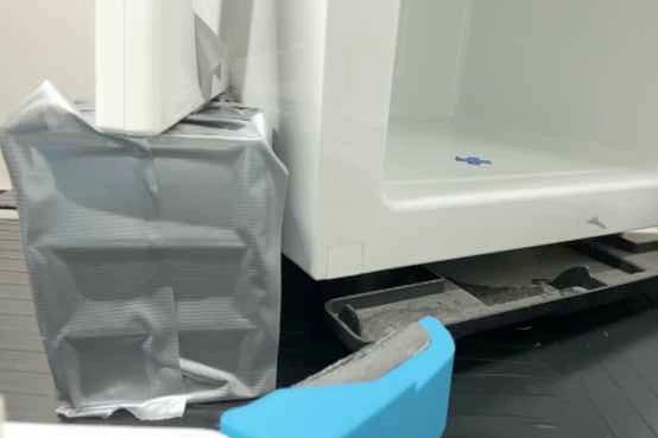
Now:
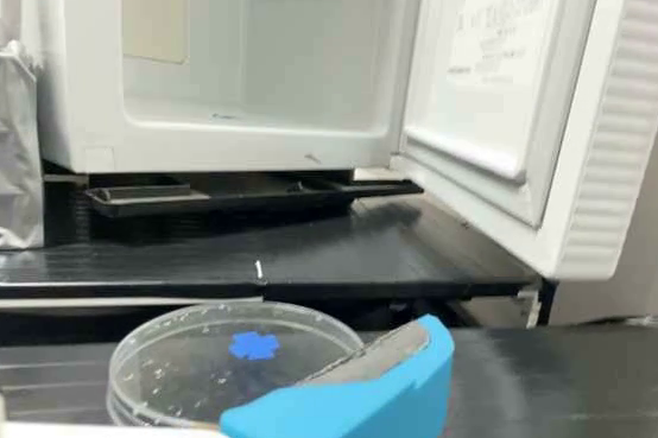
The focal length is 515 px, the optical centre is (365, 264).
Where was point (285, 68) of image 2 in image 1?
[522, 76]
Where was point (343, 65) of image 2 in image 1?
[622, 75]
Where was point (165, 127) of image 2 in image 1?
[428, 206]
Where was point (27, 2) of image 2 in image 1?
[259, 35]
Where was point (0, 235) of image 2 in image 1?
[224, 382]
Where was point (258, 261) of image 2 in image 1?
out of view
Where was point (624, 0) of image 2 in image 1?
out of view
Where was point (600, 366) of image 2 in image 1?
out of view
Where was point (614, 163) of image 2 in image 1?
out of view
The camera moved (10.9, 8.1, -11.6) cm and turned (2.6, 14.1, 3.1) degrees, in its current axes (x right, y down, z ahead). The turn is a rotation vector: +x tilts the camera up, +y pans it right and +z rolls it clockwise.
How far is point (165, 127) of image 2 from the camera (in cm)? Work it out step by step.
In image 1: (428, 206)
Lens distortion: small
Without the rotation = (428, 206) rotated by (-2.6, -14.1, -3.1) degrees = (298, 230)
Shift in x = 298 - 165 = 133 px
Pixels from centre = 298 - 365 = -67 px
Depth = (focal length × move right - pixels from centre × move ahead) / shift = (515 × 10.9 - (-67) × (-11.6)) / 133 = (5613.5 - 777.2) / 133 = 4836.3 / 133 = 36.4 cm
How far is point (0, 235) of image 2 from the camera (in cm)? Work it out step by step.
In image 1: (224, 382)
Lens distortion: small
Without the rotation = (224, 382) rotated by (-2.6, -14.1, -3.1) degrees = (80, 433)
Shift in y = 433 - 235 = 198 px
Pixels from centre = 433 - 264 = 169 px
Depth = (focal length × move down - pixels from centre × move ahead) / shift = (515 × 8.1 - 169 × (-11.6)) / 198 = (4171.5 - (-1960.4)) / 198 = 6131.9 / 198 = 31.0 cm
